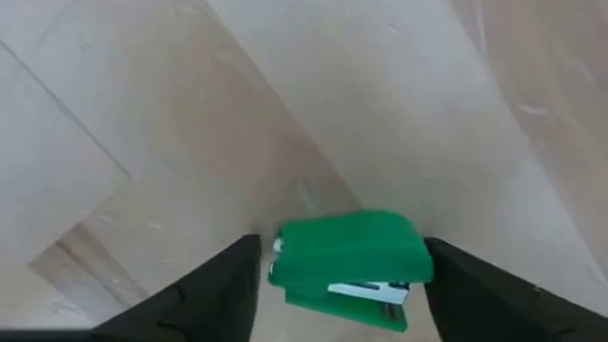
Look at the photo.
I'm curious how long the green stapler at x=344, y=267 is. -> Looks like 0.038 metres.
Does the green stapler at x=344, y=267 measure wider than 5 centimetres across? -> No
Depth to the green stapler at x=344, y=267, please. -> Depth: 0.090 metres.
